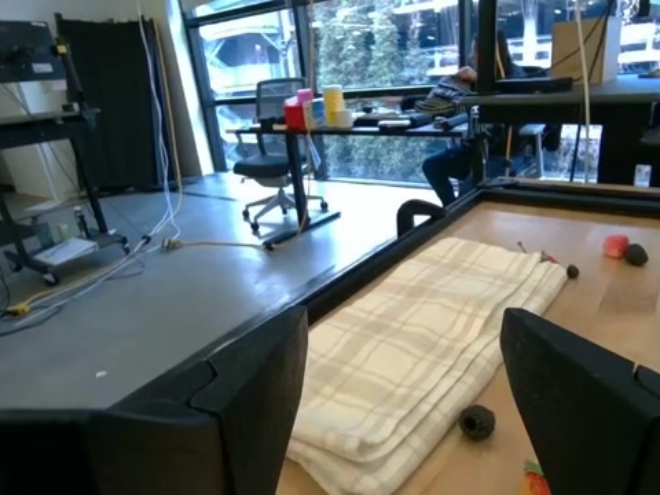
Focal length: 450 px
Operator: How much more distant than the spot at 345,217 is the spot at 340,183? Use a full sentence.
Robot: Relative to the camera, the spot at 340,183 is deeper than the spot at 345,217 by 89 cm.
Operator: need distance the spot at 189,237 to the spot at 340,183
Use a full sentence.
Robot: The vector from the spot at 189,237 to the spot at 340,183 has a length of 152 cm.
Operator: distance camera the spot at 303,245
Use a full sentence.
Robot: Seen from the camera, the spot at 303,245 lies at a depth of 290 cm.
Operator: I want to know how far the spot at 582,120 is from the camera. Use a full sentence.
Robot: As far as I can tell, the spot at 582,120 is 97 cm from the camera.
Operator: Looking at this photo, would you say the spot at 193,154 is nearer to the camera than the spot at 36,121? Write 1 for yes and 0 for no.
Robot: 0
